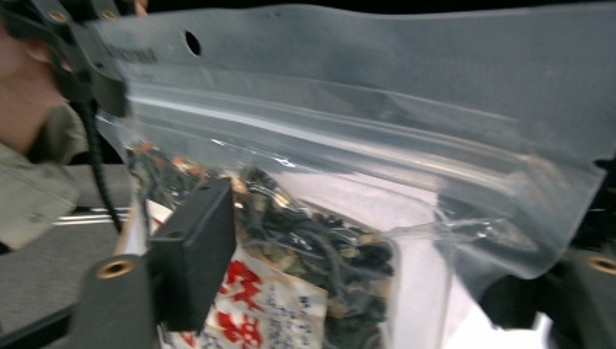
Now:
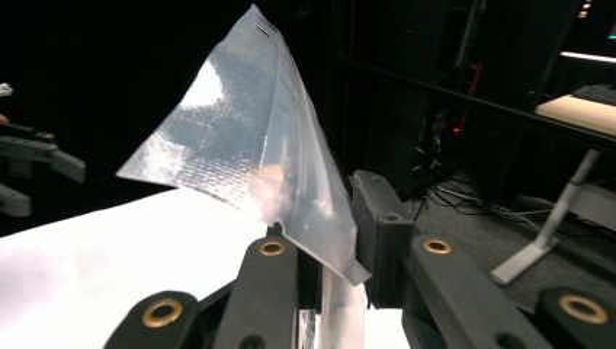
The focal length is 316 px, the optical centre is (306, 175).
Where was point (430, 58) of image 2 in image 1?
out of view
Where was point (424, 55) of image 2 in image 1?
out of view
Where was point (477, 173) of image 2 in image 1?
out of view
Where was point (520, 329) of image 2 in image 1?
on the gripper
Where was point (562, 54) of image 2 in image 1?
out of view
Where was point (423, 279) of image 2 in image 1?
on the gripper
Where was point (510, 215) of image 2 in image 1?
out of view
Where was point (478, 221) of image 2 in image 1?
out of view
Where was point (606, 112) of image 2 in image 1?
out of view
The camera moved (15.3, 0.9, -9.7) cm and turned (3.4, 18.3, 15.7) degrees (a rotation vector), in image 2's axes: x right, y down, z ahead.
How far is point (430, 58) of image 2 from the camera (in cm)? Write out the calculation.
In image 1: out of view, so can't triangulate
Depth ≈ 138.6 cm
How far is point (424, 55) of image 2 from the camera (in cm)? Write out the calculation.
In image 1: out of view, so can't triangulate
Depth ≈ 139.4 cm
